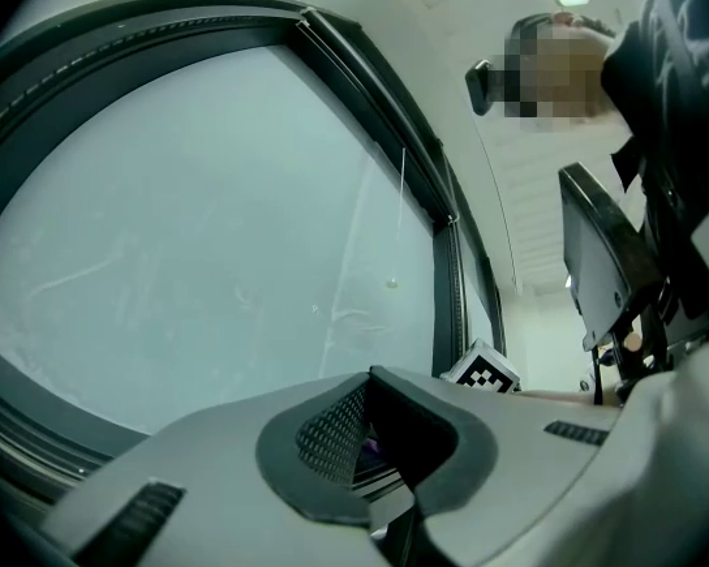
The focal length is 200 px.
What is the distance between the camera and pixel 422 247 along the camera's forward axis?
624mm

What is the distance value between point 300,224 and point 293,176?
3.24 inches

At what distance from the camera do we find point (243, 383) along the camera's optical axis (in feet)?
0.594

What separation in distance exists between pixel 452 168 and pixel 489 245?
1.133m

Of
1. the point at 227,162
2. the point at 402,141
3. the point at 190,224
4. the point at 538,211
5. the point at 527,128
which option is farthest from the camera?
the point at 538,211

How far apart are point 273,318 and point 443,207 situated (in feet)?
2.336

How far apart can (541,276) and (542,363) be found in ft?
4.366

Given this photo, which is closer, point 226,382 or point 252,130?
point 226,382

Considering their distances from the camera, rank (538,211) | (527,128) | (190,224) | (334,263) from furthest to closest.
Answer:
1. (538,211)
2. (527,128)
3. (334,263)
4. (190,224)

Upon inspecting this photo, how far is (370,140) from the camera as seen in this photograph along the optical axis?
1.633 feet

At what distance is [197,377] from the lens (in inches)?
5.94

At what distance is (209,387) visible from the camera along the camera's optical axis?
0.156m

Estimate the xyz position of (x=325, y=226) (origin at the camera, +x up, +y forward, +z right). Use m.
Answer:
(0.094, 0.313, -0.049)

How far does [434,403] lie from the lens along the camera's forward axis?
0.069 metres

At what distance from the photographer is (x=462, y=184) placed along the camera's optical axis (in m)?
1.432

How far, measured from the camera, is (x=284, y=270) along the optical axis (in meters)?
0.246

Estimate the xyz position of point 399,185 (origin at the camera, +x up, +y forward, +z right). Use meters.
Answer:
(0.317, 0.583, 0.143)

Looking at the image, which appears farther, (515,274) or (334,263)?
(515,274)

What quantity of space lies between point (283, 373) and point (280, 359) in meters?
0.018

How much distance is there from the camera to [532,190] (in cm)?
136.4

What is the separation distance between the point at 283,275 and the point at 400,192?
496mm

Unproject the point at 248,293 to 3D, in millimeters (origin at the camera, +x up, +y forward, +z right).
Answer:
(-12, 206, -118)

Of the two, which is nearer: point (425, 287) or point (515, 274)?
point (425, 287)
